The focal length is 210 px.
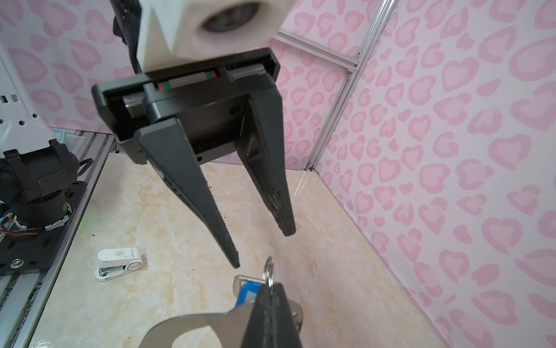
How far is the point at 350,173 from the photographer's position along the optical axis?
30.58 inches

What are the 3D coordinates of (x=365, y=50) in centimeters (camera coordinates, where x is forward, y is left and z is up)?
(73.1, -29.3, 39.0)

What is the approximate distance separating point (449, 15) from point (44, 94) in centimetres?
104.3

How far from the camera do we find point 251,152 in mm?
149

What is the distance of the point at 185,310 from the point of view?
0.343m

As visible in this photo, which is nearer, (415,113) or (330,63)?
(415,113)

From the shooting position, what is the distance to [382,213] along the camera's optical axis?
65.7cm

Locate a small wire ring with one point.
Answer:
(268,273)

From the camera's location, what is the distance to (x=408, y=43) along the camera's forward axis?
0.633 meters

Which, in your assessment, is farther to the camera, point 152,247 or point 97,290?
point 152,247

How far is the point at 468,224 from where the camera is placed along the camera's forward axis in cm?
48.3

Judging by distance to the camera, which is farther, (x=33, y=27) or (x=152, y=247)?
(x=33, y=27)

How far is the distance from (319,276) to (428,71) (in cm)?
57.4

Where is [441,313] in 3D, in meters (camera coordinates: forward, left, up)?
(0.509, -0.383, -0.306)

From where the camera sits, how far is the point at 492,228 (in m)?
0.450

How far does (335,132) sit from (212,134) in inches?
30.62

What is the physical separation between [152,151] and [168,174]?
0.040 feet

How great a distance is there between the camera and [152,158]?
3.77 inches
